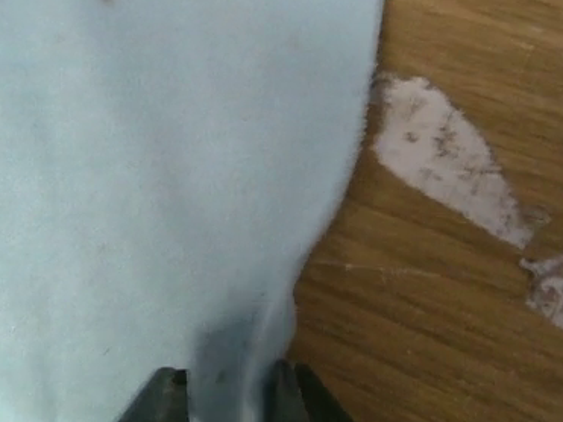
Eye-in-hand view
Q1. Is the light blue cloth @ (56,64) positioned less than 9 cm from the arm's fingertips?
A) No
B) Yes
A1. B)

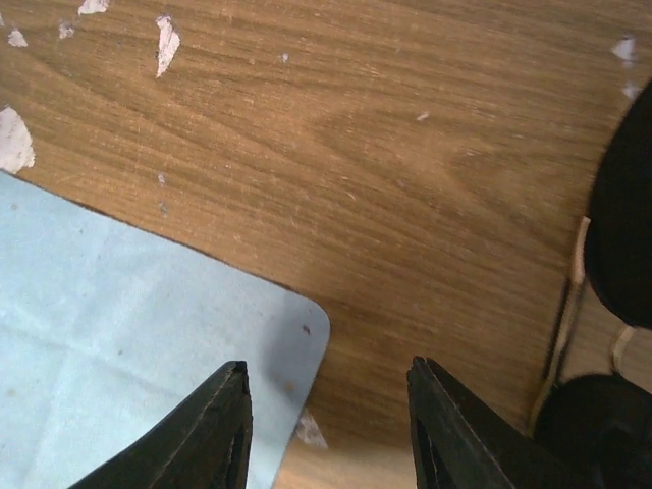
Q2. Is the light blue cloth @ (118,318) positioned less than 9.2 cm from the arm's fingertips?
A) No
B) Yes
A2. B)

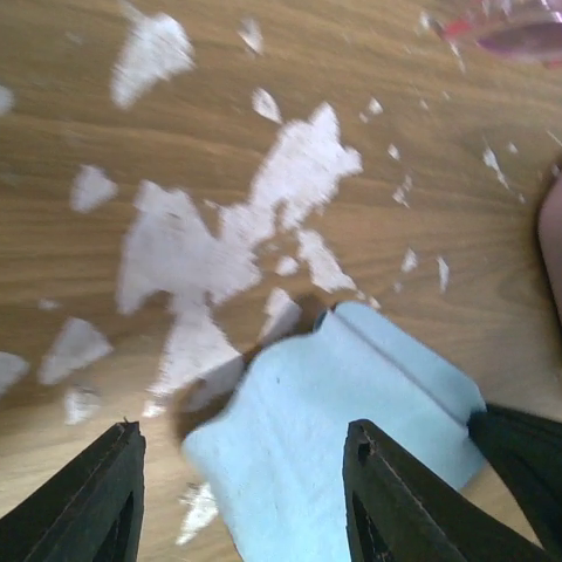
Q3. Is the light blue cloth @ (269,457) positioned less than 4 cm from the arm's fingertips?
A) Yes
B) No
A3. B)

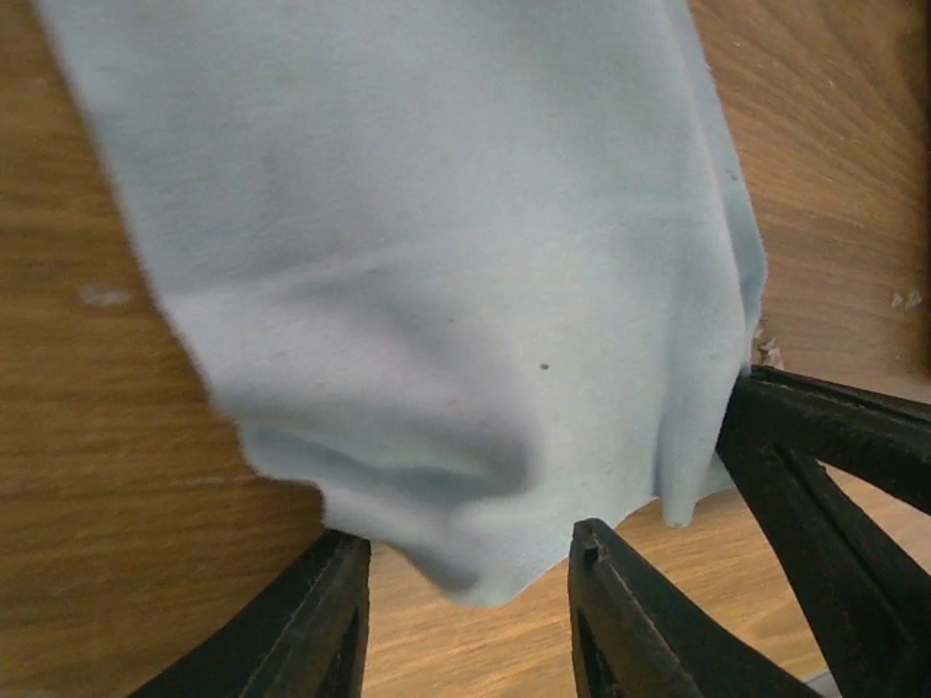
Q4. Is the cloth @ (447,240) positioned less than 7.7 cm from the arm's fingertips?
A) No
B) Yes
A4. B)

